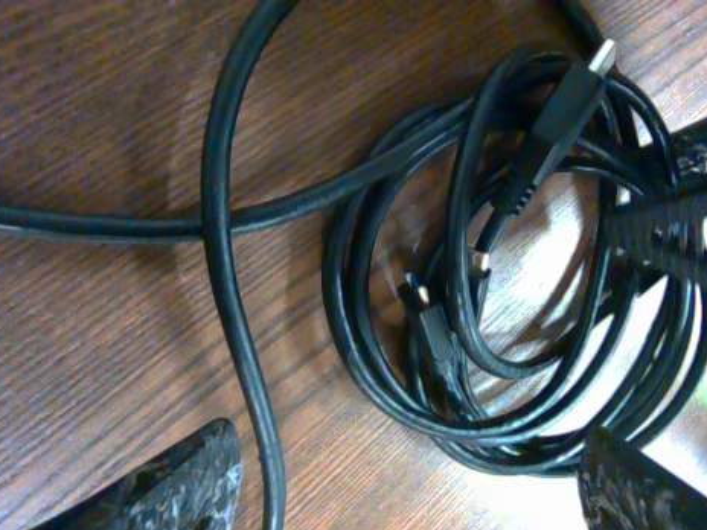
Measured across, the small plug @ [576, 98] comes to 0.5 inches.
The range from the camera to the small plug @ [576, 98] is 5.2 inches.
Judging from the image, the small plug @ [576, 98] is about 2.2 inches long.
